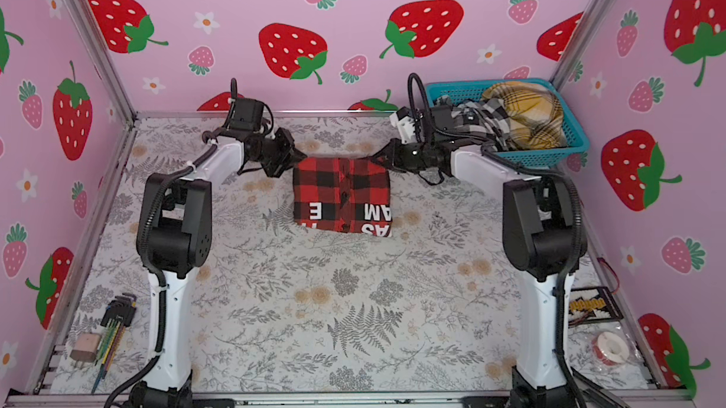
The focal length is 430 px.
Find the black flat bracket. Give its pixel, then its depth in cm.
(614, 406), 75.8 cm
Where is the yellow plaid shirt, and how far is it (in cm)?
(536, 115), 108.6 cm
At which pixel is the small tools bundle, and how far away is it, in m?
(119, 315), 0.853 m
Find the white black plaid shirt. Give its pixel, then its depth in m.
(486, 118), 1.100 m
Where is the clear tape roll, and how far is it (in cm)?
(609, 347), 82.6 cm
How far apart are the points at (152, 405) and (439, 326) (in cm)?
54.1
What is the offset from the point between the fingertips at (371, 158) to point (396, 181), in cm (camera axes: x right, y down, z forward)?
7.1, 5.8, 5.4
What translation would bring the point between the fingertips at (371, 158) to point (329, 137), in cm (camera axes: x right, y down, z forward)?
-9.3, -5.6, 14.7
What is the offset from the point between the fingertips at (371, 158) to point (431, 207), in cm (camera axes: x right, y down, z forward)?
14.6, 11.8, 0.6
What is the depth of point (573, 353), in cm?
83.1
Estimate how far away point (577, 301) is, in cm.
87.2
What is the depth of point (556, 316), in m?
0.617
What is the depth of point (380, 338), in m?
0.850
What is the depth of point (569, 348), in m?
0.839
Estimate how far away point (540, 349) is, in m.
0.631
